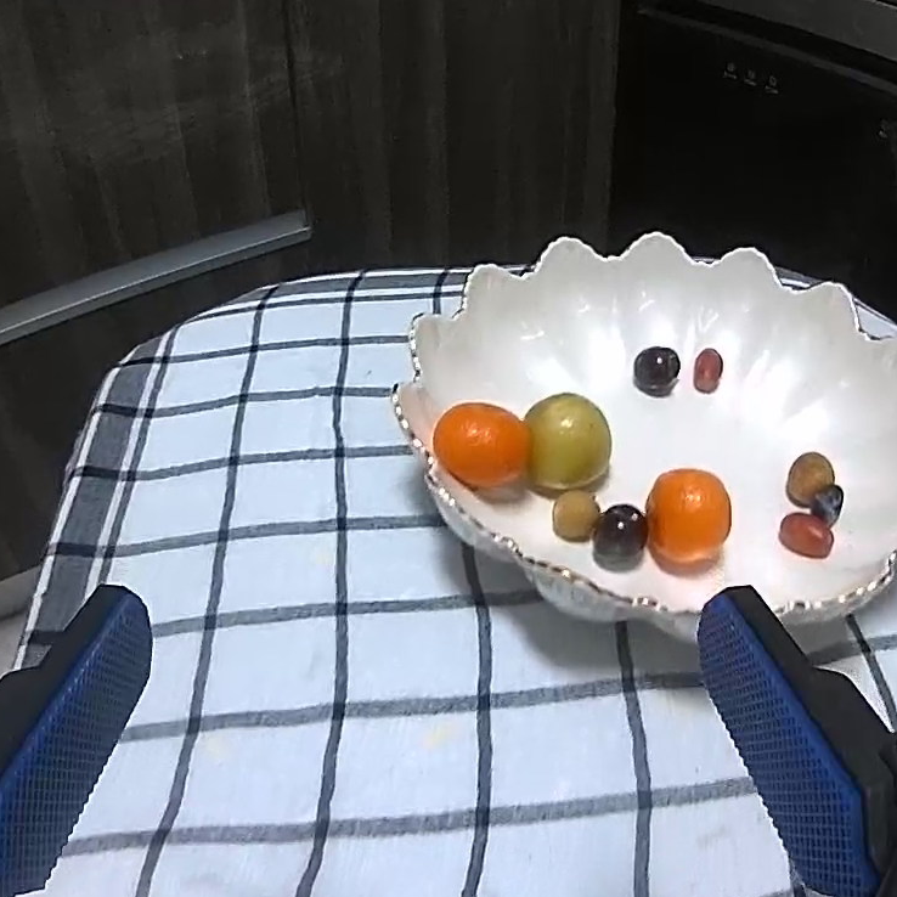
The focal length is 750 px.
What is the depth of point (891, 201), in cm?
58.6
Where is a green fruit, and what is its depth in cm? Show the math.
Position in the image: (570, 443)
Edge pixels: (566, 393), (572, 488)
Apparent size = √((572 - 566)² + (488 - 393)²) = 95 px
Real size ≈ 4.7 cm
Depth = focal length · real size / apparent size = 750 · 4.7 / 95 = 37.1 cm
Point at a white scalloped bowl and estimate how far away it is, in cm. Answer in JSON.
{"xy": [807, 382], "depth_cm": 40.9}
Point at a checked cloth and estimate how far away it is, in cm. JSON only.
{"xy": [416, 855], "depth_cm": 23.9}
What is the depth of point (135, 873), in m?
0.22
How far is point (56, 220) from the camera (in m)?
0.64
